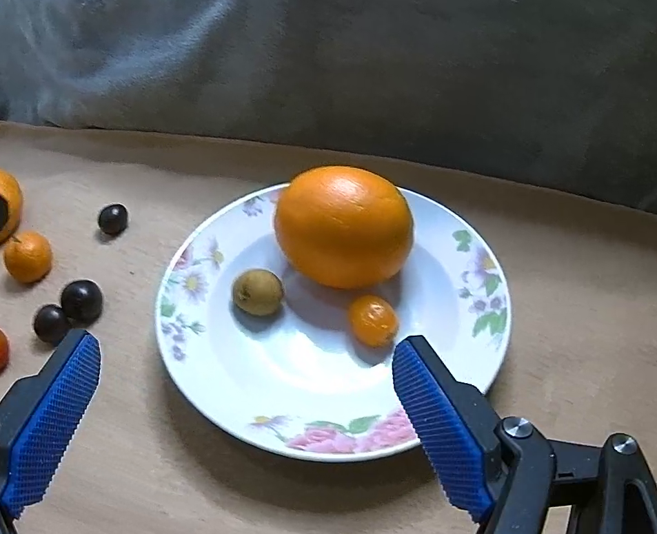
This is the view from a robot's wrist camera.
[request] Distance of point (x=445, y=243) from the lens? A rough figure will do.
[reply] 10 inches
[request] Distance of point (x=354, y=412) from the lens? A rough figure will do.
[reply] 7 inches
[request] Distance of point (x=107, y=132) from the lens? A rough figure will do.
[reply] 14 inches
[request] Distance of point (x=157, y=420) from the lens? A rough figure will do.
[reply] 7 inches
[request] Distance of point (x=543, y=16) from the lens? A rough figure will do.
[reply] 8 inches
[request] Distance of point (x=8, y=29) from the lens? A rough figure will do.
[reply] 12 inches
